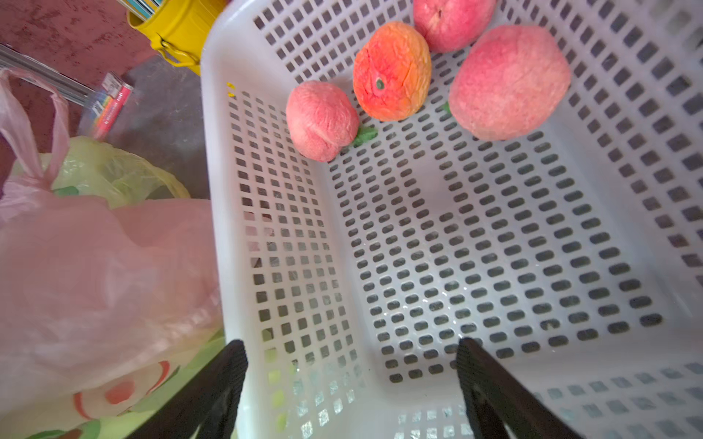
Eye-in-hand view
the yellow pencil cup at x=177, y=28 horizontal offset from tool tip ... left 7.2in
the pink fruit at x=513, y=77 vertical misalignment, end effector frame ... up 3.6in
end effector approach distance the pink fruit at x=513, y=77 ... 4.2in
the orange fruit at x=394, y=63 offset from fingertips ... right 1.3in, then up 4.0in, then forward 6.0in
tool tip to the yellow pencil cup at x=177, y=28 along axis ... 9.9in
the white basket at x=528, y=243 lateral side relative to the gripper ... right
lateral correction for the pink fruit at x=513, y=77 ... right
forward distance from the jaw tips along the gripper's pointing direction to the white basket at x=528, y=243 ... 3.4in
